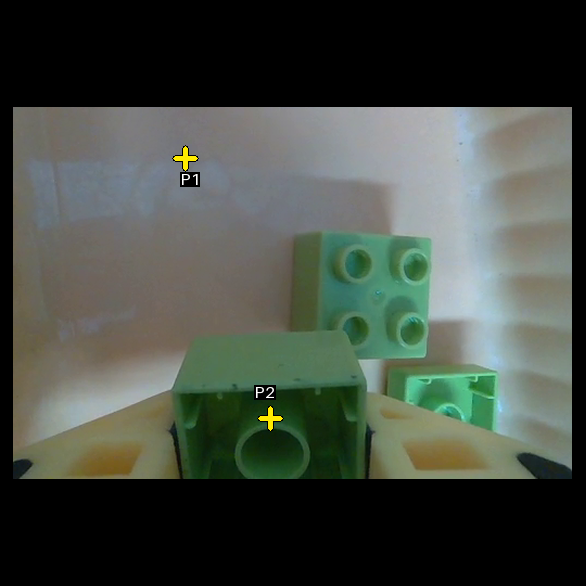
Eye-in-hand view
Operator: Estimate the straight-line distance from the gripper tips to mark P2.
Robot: The gap is 2.2 cm.
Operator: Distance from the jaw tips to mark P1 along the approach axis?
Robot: About 4.4 cm along the axis.
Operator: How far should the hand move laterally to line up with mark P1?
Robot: Around 2.3 cm left.
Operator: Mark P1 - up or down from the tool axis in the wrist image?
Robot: Up, in the image.
